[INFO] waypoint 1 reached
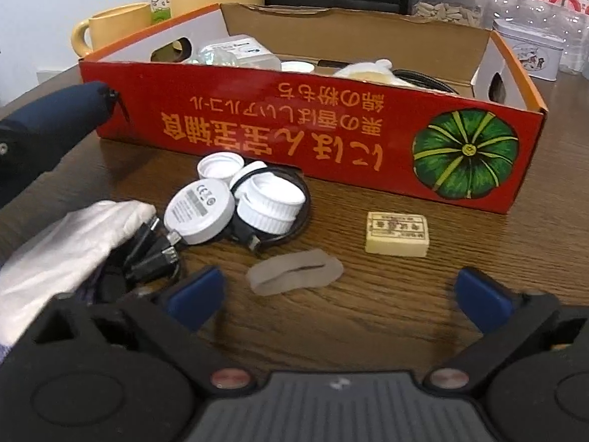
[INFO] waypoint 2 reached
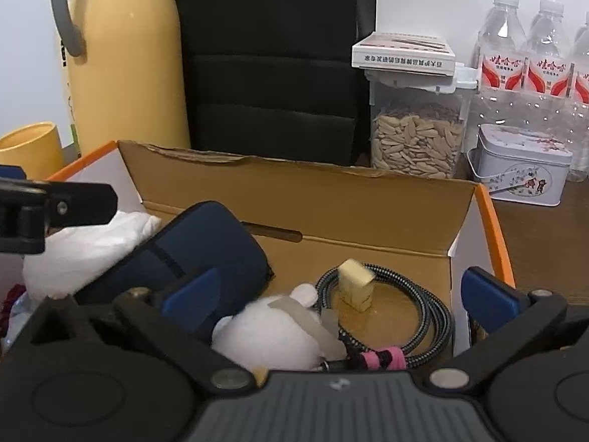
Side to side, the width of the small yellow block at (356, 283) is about 2.6 cm.
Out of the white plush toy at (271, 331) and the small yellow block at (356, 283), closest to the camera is the white plush toy.
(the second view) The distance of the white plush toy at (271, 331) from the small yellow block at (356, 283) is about 7.4 cm.
